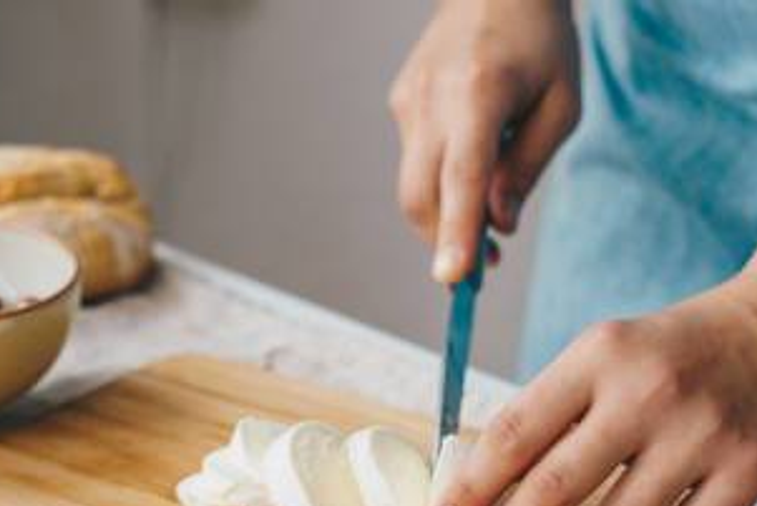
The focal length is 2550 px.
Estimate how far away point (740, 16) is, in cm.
118.1
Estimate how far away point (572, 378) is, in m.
0.95
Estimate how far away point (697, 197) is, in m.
1.26
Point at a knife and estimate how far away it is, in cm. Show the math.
Pixel: (458, 348)
Opposite edges: (438, 454), (481, 237)
Span in pixels = sqrt((481 - 438)^2 + (454 - 237)^2) = 221 px
Real span ≈ 9.2 cm
Distance = focal length * real span / span in pixels = 2550 * 9.2 / 221 = 106.2 cm
